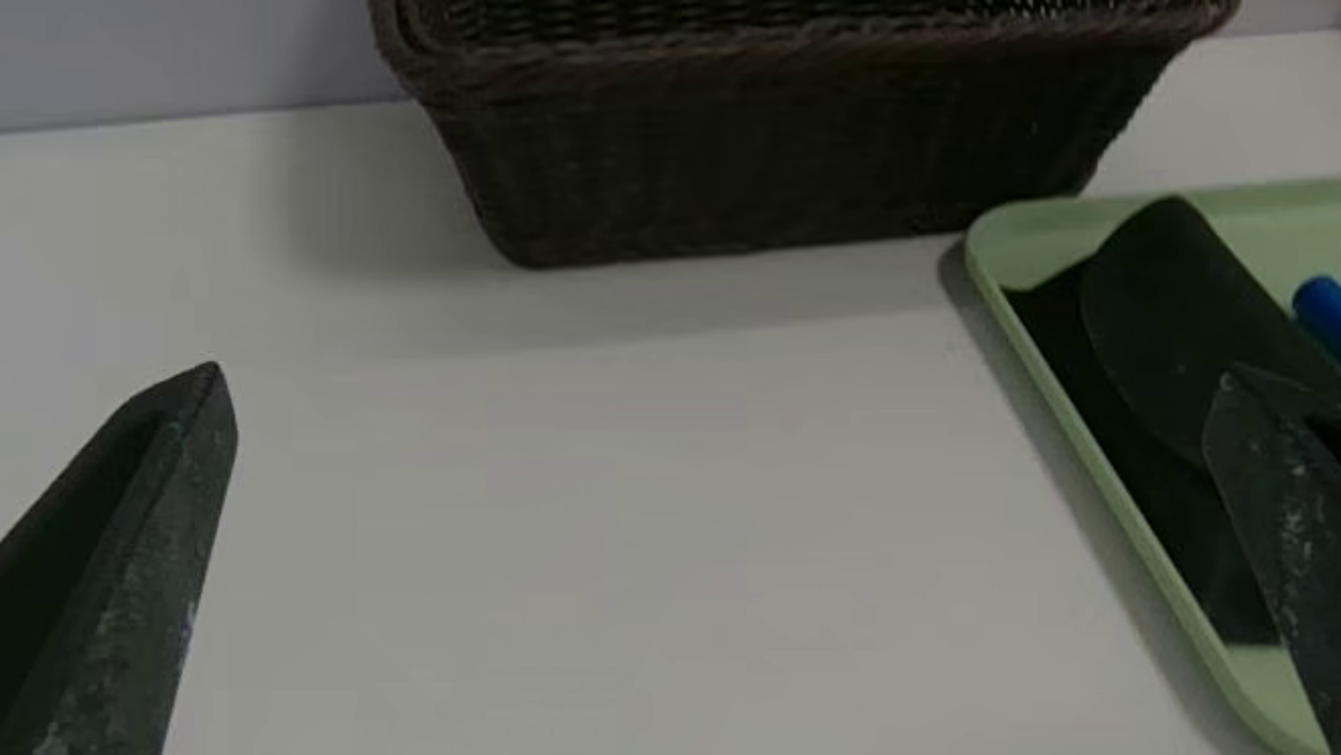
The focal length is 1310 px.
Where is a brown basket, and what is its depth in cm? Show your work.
Location: (765, 43)
Edge pixels: (393, 70), (1236, 1)
Apparent size = √((1236 - 393)² + (70 - 1)²) = 846 px
Real size ≈ 27.9 cm
Distance = focal length · real size / apparent size = 1310 · 27.9 / 846 = 43.2 cm
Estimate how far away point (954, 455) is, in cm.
41.2
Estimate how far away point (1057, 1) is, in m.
0.541
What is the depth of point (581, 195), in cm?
46.4
